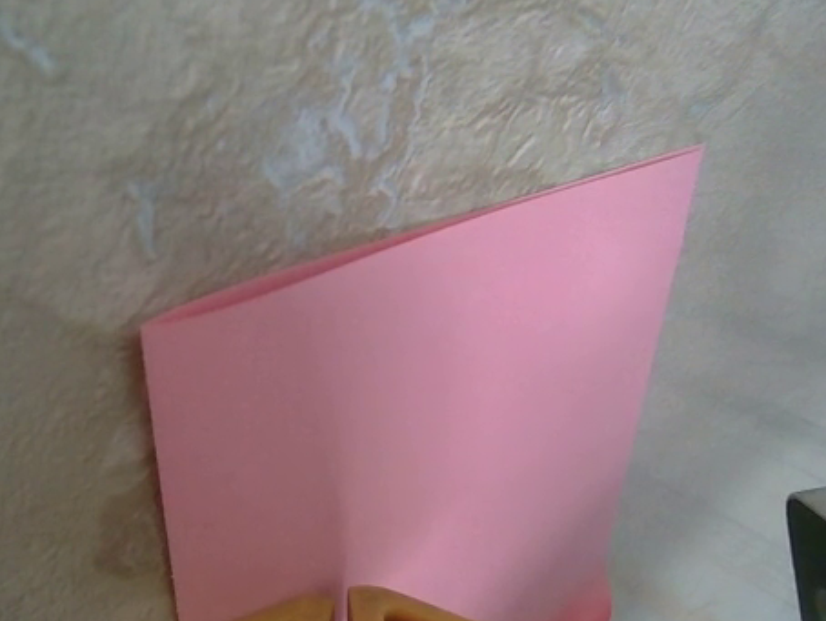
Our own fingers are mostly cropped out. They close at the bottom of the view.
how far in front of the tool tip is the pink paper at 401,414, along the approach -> ~5 mm
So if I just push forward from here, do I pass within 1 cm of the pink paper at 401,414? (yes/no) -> no
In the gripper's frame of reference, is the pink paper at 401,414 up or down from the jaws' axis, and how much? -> 28 mm up
